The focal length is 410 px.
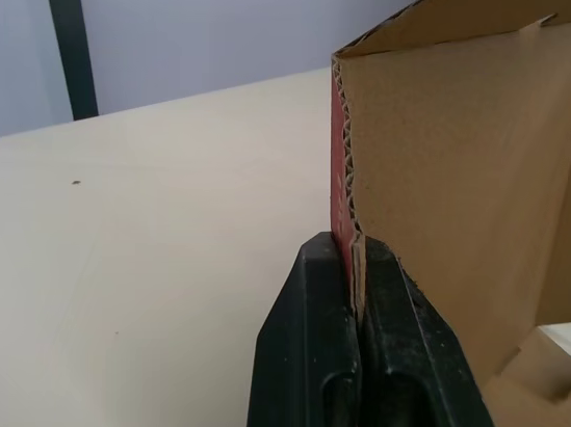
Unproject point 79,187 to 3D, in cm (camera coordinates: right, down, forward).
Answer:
(-18.9, -2.4, 38.4)

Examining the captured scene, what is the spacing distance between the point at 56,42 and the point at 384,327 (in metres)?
0.70

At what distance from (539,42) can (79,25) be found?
25.02 inches

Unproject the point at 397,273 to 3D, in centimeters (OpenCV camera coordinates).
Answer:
(1.9, 1.0, 7.0)

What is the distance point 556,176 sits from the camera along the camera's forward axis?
221 millimetres

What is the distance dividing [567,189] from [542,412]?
129 mm

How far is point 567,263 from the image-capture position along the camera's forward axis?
241 millimetres

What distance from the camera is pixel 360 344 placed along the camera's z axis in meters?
0.06

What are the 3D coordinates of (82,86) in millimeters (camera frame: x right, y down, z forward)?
(-322, -202, 660)

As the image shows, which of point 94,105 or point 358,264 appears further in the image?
point 94,105

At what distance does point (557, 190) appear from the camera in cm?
22.5

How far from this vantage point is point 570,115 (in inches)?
8.29

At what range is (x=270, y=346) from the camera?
6.2 centimetres

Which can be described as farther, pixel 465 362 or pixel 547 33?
pixel 547 33

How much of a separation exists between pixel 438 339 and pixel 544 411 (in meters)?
0.23

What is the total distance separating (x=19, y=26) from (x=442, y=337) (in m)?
0.69

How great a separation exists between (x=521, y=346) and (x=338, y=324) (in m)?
0.26

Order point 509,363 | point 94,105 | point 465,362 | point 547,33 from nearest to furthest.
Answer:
1. point 465,362
2. point 547,33
3. point 509,363
4. point 94,105

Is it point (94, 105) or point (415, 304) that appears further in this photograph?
point (94, 105)

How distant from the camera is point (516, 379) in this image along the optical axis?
0.800ft

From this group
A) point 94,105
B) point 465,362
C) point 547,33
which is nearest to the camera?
point 465,362

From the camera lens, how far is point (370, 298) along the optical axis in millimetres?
66

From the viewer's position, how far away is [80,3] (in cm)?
60.0
